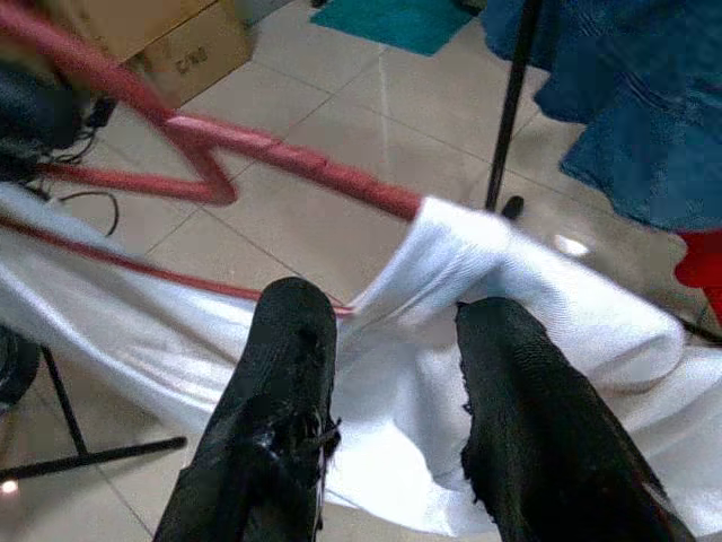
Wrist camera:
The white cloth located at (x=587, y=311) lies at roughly 9cm from the camera.
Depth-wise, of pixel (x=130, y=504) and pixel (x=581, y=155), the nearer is pixel (x=581, y=155).
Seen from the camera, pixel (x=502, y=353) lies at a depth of 8cm.
